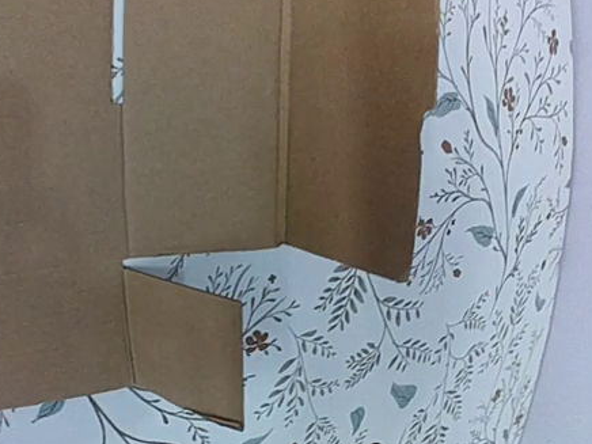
The camera depth at pixel [264, 197] is 8 in.
From the viewpoint of this photo, pixel [546, 348] is 16 in away.
The camera sees pixel [88, 384] at a depth of 7 in.
Between pixel [202, 433] and pixel [170, 220], the one lying at greater depth is pixel [202, 433].
Pixel [546, 348] and pixel [202, 433] are 14 in apart.
